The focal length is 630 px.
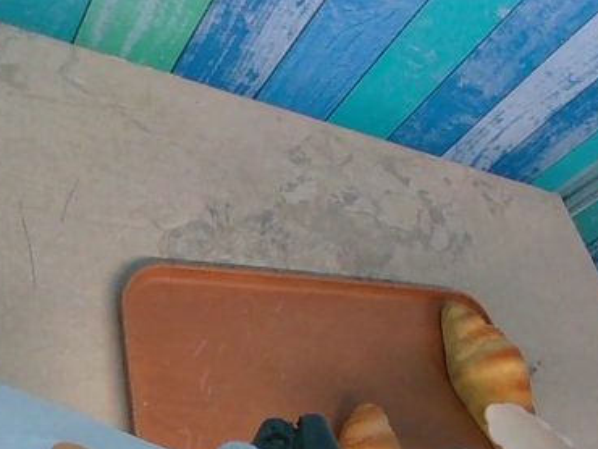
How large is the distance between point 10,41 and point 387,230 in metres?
0.38

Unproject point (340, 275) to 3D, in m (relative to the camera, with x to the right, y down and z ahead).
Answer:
(0.036, 0.045, 0.558)

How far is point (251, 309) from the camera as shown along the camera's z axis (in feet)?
1.56

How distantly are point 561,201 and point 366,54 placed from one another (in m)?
0.43

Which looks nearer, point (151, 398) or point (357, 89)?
point (151, 398)

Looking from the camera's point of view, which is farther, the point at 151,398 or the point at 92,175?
the point at 92,175

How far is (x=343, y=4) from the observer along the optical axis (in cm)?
58.9

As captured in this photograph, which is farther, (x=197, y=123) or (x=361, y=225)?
(x=361, y=225)

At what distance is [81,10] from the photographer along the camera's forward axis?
1.737 ft

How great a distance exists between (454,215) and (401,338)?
0.22 m

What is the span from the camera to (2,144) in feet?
1.42

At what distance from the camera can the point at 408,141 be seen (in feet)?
2.55

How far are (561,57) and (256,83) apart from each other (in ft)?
1.15

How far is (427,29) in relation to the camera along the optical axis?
63.9 cm

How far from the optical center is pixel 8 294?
0.38 m

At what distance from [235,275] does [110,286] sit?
0.314 feet

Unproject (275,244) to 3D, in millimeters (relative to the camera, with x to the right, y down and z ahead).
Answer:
(-20, 17, 533)

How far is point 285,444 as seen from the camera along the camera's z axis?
0.08 meters

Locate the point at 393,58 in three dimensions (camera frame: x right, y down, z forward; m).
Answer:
(0.098, -0.172, 0.660)

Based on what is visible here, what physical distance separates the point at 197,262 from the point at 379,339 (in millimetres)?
171

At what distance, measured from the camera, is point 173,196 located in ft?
1.63

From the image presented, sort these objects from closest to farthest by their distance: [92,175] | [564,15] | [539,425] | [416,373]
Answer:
[539,425]
[92,175]
[416,373]
[564,15]

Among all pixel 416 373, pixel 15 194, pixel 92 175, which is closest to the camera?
pixel 15 194
